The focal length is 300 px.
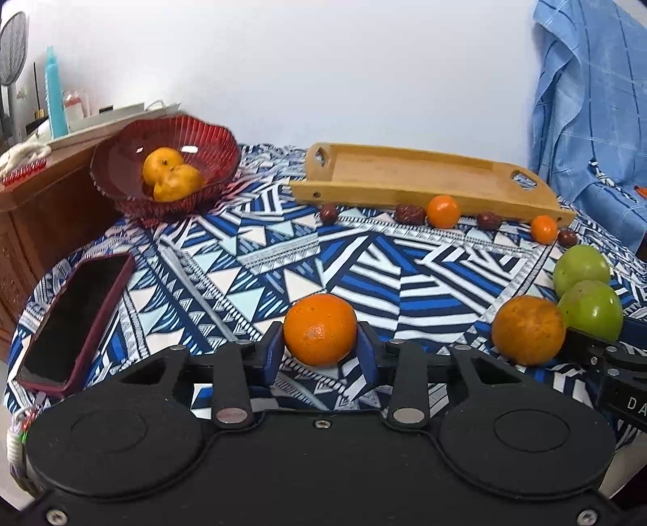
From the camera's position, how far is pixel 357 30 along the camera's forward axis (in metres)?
0.548

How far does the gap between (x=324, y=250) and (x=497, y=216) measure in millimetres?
197

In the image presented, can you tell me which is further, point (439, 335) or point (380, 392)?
point (439, 335)

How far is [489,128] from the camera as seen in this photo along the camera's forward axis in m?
0.656

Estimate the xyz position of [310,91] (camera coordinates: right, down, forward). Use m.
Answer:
(-0.026, -0.381, 0.629)

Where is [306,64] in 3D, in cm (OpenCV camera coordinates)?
(-3.5, -43.7, 59.4)

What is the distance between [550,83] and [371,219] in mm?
702

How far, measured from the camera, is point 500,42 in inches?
20.67

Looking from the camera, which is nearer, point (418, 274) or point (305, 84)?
point (418, 274)

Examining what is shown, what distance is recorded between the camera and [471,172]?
0.471 metres

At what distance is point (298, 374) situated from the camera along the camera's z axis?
0.154m

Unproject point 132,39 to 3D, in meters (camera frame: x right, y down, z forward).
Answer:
(-0.491, -0.561, 0.514)

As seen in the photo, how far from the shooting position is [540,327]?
0.138 metres

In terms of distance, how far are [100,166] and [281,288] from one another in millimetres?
308

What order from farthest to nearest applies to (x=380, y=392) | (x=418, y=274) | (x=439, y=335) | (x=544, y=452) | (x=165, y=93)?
(x=165, y=93) → (x=418, y=274) → (x=439, y=335) → (x=380, y=392) → (x=544, y=452)

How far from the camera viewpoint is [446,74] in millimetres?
592

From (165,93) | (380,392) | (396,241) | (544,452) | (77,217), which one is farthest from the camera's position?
(165,93)

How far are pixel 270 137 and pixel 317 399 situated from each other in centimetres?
66.8

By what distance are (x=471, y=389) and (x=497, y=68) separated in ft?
2.713

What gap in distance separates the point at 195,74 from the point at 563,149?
3.068 feet

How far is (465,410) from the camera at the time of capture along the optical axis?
5.8 cm

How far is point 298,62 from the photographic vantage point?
1.941 ft
